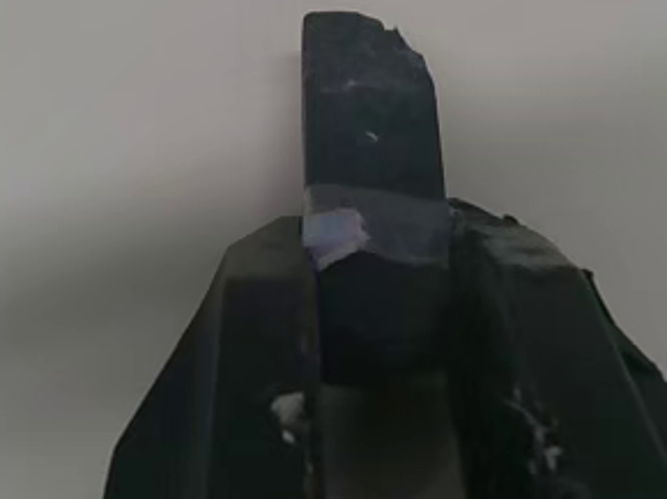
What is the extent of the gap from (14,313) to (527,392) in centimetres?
6.6

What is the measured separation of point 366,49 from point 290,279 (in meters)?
0.037

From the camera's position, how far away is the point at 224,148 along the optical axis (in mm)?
119

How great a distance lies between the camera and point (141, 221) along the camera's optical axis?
0.114 meters

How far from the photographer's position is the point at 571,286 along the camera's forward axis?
3.01 inches

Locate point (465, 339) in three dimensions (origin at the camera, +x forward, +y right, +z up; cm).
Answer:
(8.3, 1.2, -0.8)

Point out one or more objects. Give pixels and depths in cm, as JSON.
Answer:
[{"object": "tiny dark cylinder", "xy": [366, 136], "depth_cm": 9.5}]

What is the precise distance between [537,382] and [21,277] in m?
0.068

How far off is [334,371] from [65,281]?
0.040 m

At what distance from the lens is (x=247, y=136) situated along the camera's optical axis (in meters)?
0.120

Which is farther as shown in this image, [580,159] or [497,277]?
[580,159]

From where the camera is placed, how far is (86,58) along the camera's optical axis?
12.5 centimetres

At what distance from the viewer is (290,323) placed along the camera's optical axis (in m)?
0.073

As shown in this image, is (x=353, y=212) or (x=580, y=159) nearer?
(x=353, y=212)

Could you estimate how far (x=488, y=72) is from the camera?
0.125 metres

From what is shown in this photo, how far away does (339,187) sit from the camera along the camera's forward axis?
0.298 ft

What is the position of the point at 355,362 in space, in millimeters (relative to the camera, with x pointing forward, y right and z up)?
(88, 2, -11)
